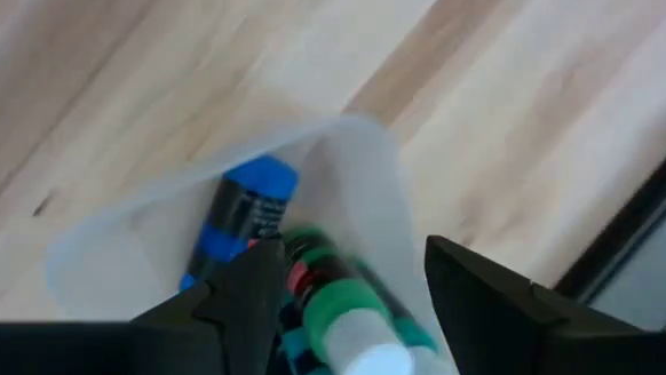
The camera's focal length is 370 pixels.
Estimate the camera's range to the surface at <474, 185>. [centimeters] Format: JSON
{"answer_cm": 23.7}
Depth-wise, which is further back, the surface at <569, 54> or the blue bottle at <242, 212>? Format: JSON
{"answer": "surface at <569, 54>"}
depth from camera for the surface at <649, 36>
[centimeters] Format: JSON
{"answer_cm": 24.7}
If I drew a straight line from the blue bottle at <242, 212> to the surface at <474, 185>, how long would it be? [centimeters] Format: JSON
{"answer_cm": 14.8}
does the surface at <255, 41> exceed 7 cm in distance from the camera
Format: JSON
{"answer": true}
